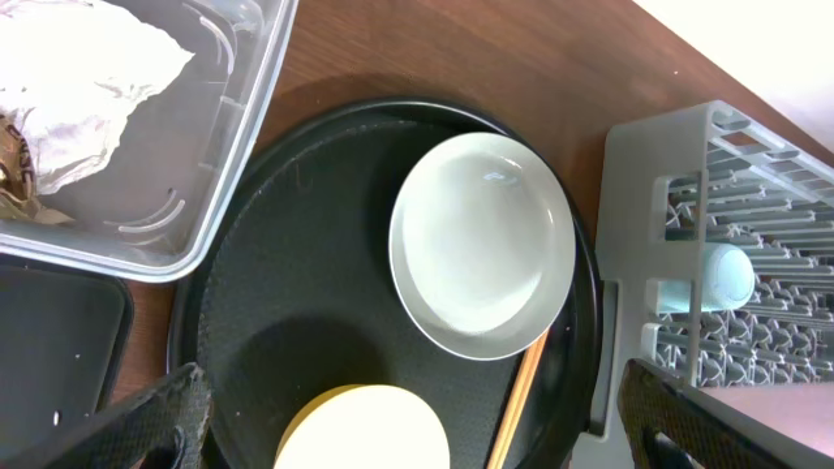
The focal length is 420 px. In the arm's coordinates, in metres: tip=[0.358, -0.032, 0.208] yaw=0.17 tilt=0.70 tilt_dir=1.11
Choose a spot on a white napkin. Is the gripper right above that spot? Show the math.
White napkin: at (91, 60)
Where the gripper would land: (275, 309)
Offset right in the picture ≈ -0.104 m
Offset up in the picture ≈ 0.137 m
Picture right, in the arm's axes = (cos(yaw), sin(yaw)) = (cos(0.17), sin(0.17)) = (0.986, 0.169)
Picture up, in the arm's axes = (-sin(yaw), cos(yaw)) = (-0.169, 0.986)
Move = offset right × picture right + offset up × picture up = -0.104 × (0.986, 0.169) + 0.137 × (-0.169, 0.986) = (-0.126, 0.118) m
New position = tip + move = (0.358, -0.032) + (-0.126, 0.118) = (0.232, 0.086) m
Length of the move = √((-0.126)² + 0.118²) = 0.173 m
Lined up (within 0.02 m)? 0.173 ≥ 0.02, so no
